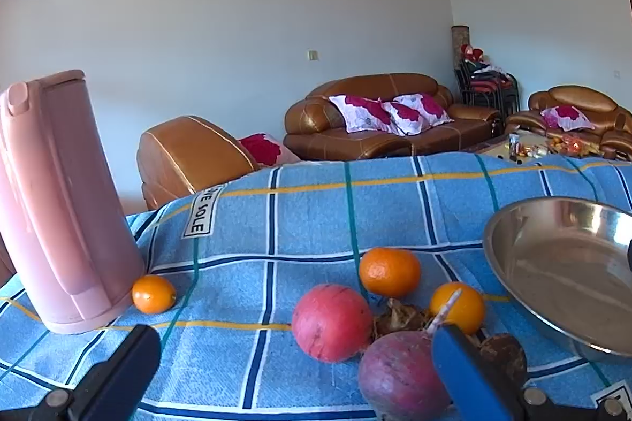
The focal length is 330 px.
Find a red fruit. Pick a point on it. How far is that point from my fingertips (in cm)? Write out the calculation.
Where the fingertips would meet: at (294, 319), depth ≈ 13.1 cm
Red fruit: at (332, 318), depth ≈ 18.7 cm
Forward = object depth - fingertip depth = 18.7 - 13.1 = 5.6 cm
Right of the fingertips ≈ 2.2 cm
Down from the fingertips ≈ 1.5 cm
Straight-line distance = √(forward² + right² + down²) = √(5.6² + 2.2² + 1.5²) = 6.2 cm
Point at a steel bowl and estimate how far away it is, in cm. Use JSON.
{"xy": [558, 253], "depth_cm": 24.9}
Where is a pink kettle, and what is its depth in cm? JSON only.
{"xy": [47, 178], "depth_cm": 16.2}
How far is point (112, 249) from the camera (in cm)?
27.2
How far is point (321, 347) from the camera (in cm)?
18.7
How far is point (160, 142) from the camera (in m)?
1.206
